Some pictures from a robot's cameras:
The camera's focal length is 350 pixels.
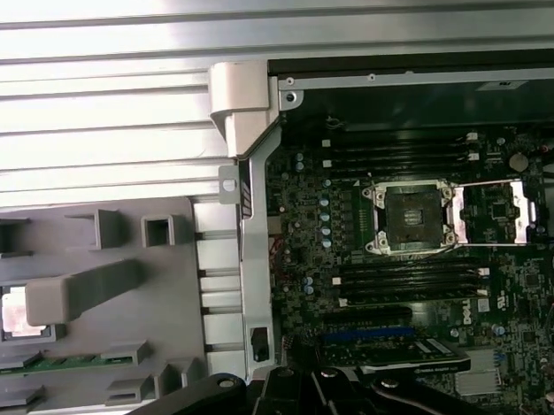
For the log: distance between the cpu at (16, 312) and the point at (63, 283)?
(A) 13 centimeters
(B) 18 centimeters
(B)
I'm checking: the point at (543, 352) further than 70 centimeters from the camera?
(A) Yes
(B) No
(B)
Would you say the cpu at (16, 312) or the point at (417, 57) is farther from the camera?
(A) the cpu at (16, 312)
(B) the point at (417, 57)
(A)
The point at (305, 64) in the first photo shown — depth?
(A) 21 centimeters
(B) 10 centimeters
(A)
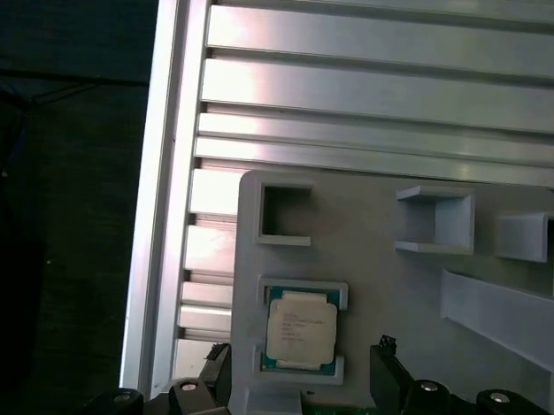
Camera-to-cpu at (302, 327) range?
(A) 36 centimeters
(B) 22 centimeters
(B)
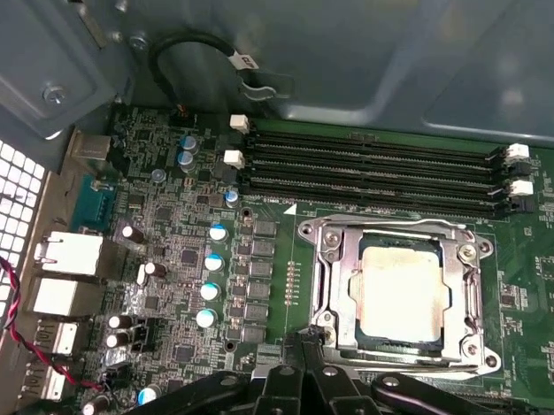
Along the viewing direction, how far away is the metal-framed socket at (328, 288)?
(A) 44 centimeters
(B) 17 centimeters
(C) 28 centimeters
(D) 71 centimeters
(B)
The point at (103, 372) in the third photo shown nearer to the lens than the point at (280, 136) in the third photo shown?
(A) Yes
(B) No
(A)
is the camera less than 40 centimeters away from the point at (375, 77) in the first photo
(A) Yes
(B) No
(A)
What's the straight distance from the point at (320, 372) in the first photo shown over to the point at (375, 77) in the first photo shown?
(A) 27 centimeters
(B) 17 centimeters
(B)
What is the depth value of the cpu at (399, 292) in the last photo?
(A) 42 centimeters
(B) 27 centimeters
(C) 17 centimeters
(C)
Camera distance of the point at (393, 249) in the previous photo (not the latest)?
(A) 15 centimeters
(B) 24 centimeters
(B)
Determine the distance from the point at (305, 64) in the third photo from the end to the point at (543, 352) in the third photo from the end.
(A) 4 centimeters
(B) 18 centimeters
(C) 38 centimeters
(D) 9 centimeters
(C)
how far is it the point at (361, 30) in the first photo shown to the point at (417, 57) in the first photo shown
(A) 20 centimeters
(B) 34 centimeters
(A)
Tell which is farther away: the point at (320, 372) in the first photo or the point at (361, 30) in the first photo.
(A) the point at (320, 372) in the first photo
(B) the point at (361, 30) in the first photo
(B)
